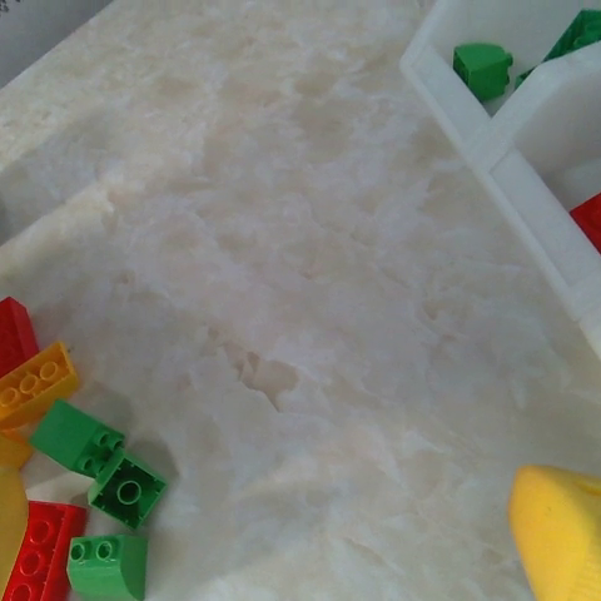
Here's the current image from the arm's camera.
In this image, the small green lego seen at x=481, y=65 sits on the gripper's right.
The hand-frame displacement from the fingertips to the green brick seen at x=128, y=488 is 7.9 cm to the left, 14.6 cm down and 14.1 cm forward.
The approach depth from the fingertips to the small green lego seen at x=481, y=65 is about 32.1 cm.
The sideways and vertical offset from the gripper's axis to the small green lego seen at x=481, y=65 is 15.6 cm to the right and 7.5 cm up.
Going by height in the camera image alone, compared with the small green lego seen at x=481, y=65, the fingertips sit lower.
